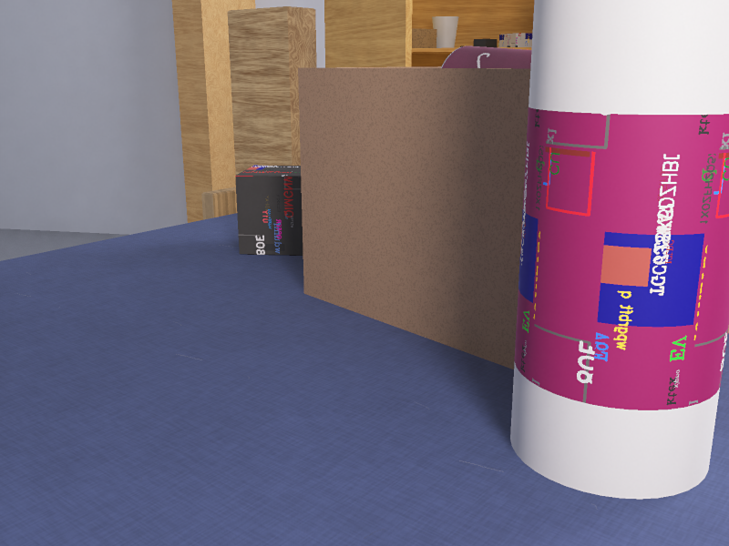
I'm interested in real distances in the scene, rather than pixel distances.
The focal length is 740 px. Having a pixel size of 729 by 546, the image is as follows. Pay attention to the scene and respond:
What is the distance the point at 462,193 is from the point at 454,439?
0.153m

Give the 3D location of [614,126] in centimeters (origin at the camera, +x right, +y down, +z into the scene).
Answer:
(9.1, -5.3, 26.9)

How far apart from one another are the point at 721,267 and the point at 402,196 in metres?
0.227

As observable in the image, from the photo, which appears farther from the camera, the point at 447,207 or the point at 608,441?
the point at 447,207

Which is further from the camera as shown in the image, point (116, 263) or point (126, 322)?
point (116, 263)

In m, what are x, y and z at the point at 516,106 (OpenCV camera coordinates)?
(0.082, -0.089, 0.398)

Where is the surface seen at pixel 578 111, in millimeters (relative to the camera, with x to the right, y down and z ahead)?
(80, -60, 277)

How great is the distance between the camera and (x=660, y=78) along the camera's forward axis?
26.0 centimetres

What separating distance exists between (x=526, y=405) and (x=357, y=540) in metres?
0.098

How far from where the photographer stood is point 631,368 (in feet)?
0.950

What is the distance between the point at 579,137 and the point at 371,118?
0.741ft

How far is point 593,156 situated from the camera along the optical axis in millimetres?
276

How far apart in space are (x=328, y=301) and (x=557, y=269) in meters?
0.281

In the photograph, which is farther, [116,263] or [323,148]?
[116,263]

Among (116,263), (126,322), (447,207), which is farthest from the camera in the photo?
(116,263)

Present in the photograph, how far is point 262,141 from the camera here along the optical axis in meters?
2.264

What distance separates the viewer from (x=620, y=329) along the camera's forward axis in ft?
0.941

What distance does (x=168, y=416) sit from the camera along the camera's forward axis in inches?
14.89

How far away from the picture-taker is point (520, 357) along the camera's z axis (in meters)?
0.329

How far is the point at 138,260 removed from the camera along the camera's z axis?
2.223 feet

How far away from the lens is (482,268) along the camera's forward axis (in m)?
0.437

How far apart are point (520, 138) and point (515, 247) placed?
0.061 m

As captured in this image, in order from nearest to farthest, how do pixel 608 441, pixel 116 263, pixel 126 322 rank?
1. pixel 608 441
2. pixel 126 322
3. pixel 116 263
